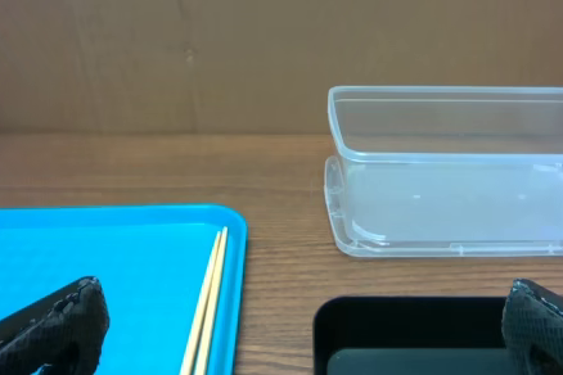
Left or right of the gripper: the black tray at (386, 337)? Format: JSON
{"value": "right"}

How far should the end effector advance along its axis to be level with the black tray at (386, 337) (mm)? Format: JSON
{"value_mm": 136}

